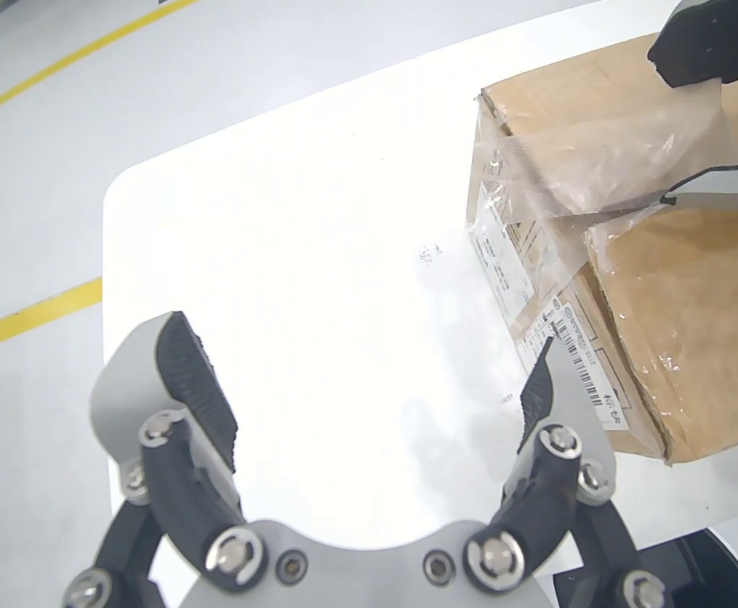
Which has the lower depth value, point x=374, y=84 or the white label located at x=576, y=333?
white label located at x=576, y=333
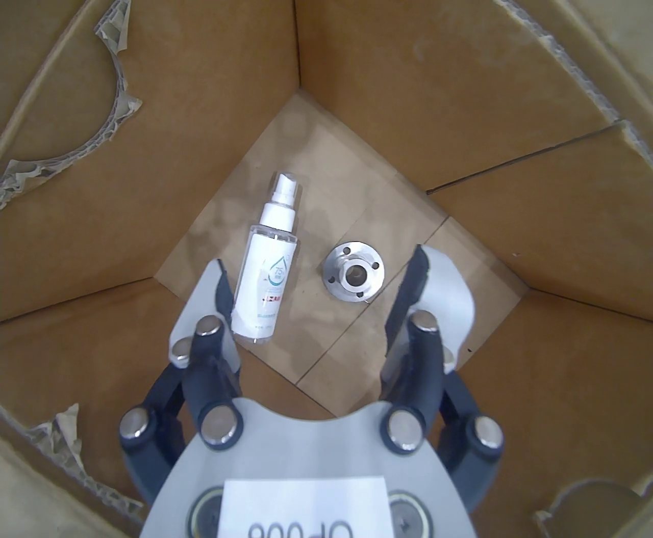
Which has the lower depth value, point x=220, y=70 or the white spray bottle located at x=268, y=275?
point x=220, y=70
